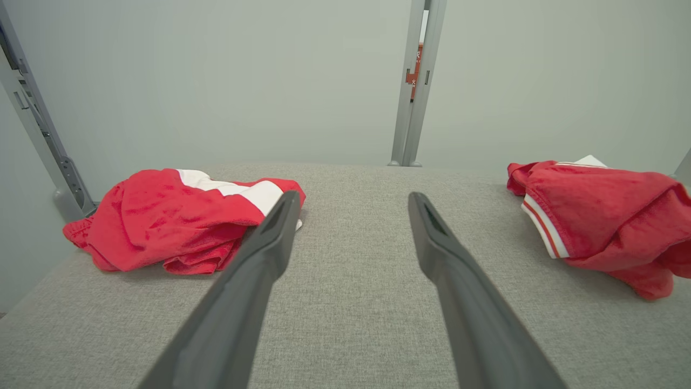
The front-to-back separation from the spot at pixel (381,320) back to the spot at pixel (190,132) is 524 mm.
The spot at pixel (369,350) sits 197 mm from the camera.
In the comparison between the spot at pixel (150,156) and the spot at pixel (170,66), the closer to the camera is the spot at pixel (170,66).
The depth gap between the spot at pixel (434,174) and the farther spot at pixel (133,50) is 183 mm.
The distance of the spot at pixel (150,156) from the spot at pixel (190,132) is about 160 mm.
